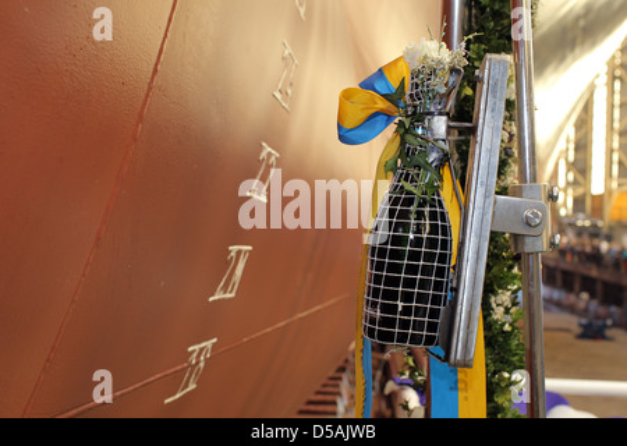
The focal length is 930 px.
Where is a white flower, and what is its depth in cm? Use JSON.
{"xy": [427, 53], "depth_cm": 97.5}
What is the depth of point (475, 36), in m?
1.360
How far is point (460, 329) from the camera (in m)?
0.932
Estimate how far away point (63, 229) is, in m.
1.045
